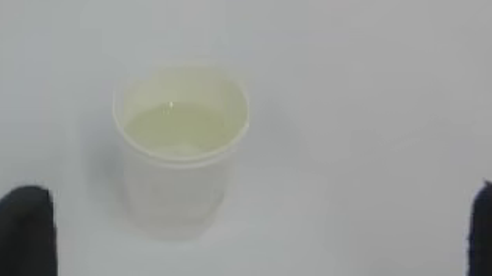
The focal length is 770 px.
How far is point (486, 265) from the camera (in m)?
0.11
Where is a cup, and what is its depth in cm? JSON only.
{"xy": [180, 119], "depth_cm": 45.1}
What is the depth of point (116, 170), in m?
0.48
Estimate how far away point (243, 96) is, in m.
0.42
